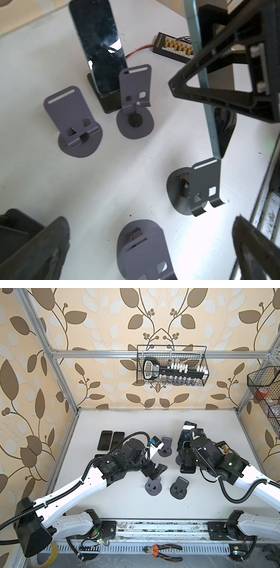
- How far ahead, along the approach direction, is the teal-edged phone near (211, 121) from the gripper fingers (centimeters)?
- 7.2 cm
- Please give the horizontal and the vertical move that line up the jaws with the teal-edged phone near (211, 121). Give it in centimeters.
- Right by 5.3 cm, then up by 3.0 cm
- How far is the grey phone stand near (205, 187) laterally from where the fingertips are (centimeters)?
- Right by 8.6 cm
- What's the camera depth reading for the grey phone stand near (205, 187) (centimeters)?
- 26.1 cm
